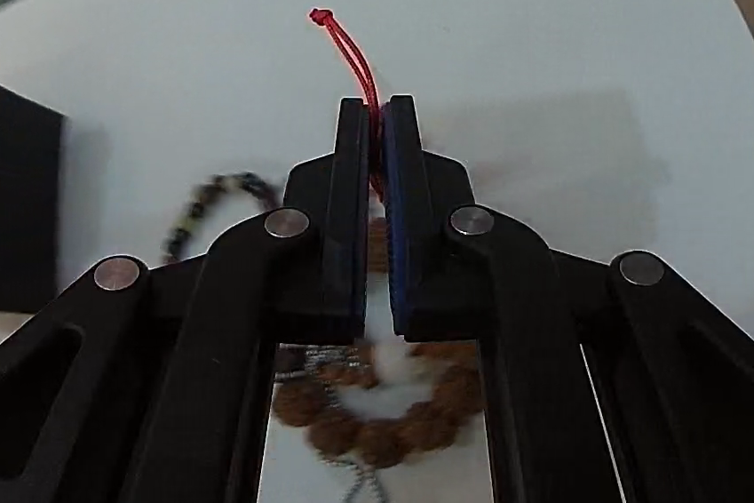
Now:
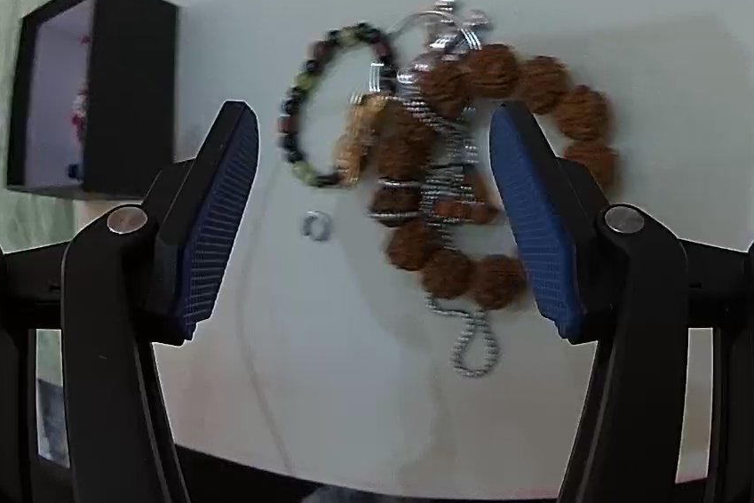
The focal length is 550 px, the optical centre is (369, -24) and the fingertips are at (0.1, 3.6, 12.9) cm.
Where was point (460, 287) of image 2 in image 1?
[347, 445]
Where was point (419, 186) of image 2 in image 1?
[304, 347]
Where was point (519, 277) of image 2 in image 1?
[406, 438]
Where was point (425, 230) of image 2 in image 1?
[311, 390]
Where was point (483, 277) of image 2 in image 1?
[370, 440]
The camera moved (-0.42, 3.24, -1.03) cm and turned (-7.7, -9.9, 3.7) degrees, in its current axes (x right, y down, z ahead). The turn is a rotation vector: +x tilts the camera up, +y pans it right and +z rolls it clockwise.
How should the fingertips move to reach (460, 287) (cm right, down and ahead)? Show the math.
Match in image 1: (347, 445)
Lens distortion: too large to triangulate
Depth ~ 16.1 cm
Right of the camera ~ 3.0 cm
Down from the camera ~ 10.4 cm
Offset = (right, down, depth) - fingertips = (3.0, 10.4, 16.1) - (0.1, 3.6, 12.9) = (2.9, 6.8, 3.2) cm
Between the fingers? no
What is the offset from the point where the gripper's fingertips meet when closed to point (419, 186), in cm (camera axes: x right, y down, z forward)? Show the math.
Match in image 1: (304, 347)
Lens distortion: too large to triangulate
Depth ~ 18.7 cm
Right of the camera ~ 1.8 cm
Down from the camera ~ 7.5 cm
Offset = (right, down, depth) - fingertips = (1.8, 7.5, 18.7) - (0.1, 3.6, 12.9) = (1.7, 3.9, 5.8) cm
Between the fingers? no
